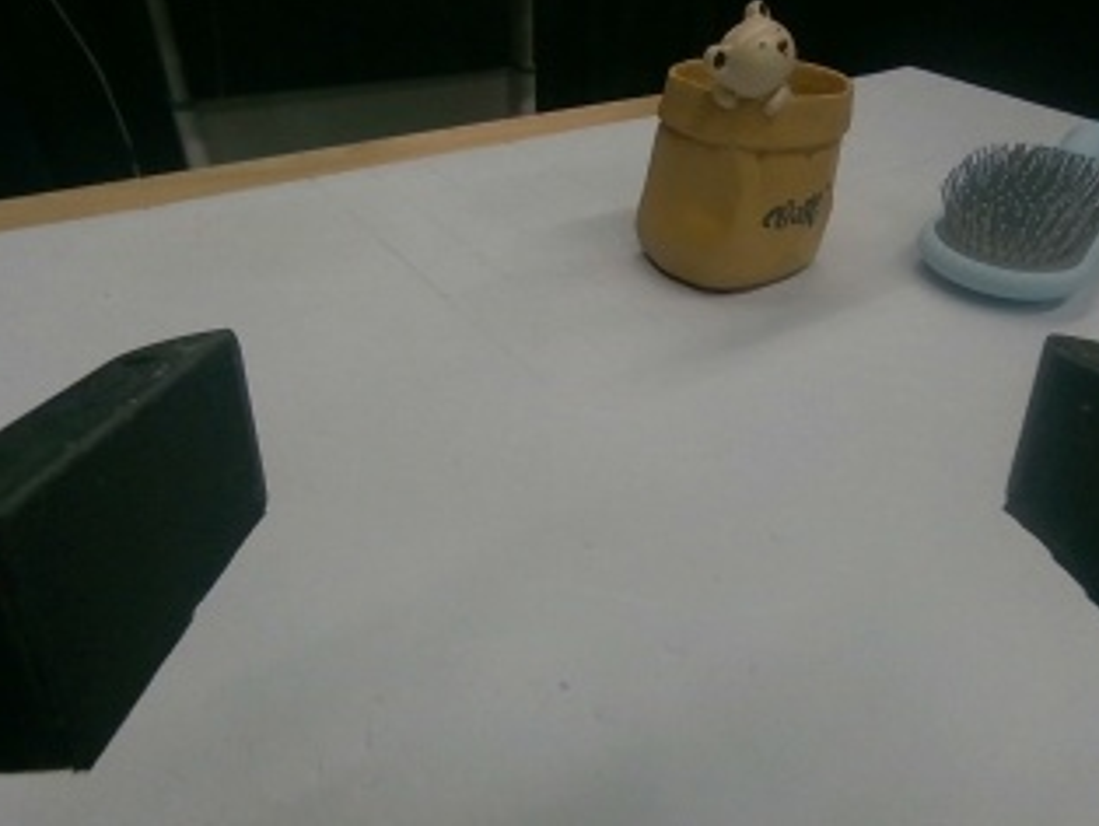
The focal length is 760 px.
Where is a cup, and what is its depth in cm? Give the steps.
Location: (743, 169)
Endpoints: (653, 155), (831, 192)
Span in the image = √((831 − 653)² + (192 − 155)²) = 182 px
Actual span ≈ 7.5 cm
Depth = focal length × actual span / span in the image = 760 × 7.5 / 182 = 31.3 cm
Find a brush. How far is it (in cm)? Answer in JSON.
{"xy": [1027, 218], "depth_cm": 32.3}
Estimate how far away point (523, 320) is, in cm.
29.3
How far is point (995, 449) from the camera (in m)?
0.24
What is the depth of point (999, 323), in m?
0.31
